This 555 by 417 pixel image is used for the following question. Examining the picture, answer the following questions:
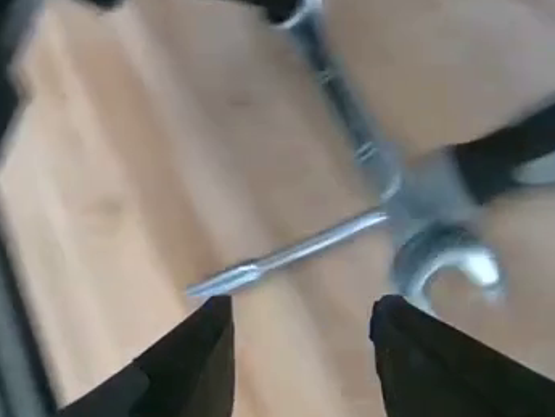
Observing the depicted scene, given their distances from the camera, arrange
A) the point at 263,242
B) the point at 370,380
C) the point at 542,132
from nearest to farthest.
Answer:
the point at 542,132 < the point at 370,380 < the point at 263,242

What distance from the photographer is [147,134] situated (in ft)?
0.755

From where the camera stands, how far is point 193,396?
0.066m

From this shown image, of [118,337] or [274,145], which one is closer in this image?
[274,145]

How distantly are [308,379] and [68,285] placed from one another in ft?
0.460

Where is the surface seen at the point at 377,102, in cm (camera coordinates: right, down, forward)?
(3.2, -3.4, 17.1)

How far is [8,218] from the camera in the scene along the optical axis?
0.955ft

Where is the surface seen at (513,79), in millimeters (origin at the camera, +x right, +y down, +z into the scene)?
(66, -36, 148)

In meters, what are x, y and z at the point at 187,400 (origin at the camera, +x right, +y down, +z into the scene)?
(-0.011, 0.023, 0.063)

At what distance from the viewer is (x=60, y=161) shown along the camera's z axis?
10.50 inches

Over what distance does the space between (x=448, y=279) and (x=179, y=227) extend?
0.110m

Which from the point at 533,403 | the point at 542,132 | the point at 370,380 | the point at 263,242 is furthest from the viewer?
the point at 263,242

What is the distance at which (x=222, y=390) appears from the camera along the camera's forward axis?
0.279 feet

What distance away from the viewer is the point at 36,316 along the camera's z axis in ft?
0.883

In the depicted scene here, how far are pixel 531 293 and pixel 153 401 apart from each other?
0.115 meters

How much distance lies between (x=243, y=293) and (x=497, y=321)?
89mm

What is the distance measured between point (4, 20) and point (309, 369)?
145 mm

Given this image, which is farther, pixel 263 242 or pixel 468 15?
pixel 263 242

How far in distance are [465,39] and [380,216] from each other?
0.058 metres

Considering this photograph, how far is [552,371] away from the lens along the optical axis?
0.450 ft

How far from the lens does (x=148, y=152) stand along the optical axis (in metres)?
0.229

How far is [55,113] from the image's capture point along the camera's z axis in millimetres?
272

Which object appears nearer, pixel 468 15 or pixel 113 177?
pixel 468 15
